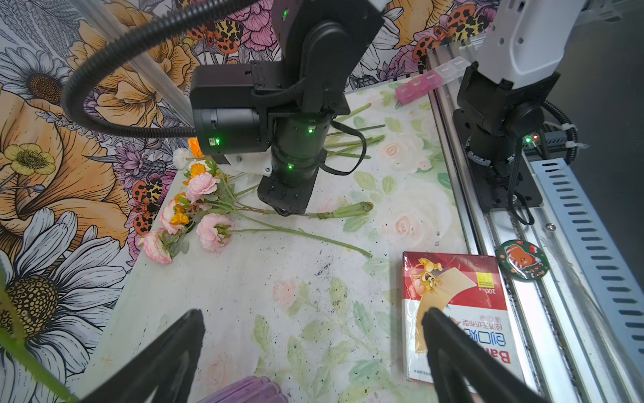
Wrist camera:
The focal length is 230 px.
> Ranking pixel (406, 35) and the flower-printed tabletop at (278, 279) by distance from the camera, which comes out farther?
pixel (406, 35)
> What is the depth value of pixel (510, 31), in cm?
21.8 cm
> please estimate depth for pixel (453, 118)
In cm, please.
42.6 cm
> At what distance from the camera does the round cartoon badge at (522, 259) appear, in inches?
11.3 in
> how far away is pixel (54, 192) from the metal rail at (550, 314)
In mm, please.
829 mm
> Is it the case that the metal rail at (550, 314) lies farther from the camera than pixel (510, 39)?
yes
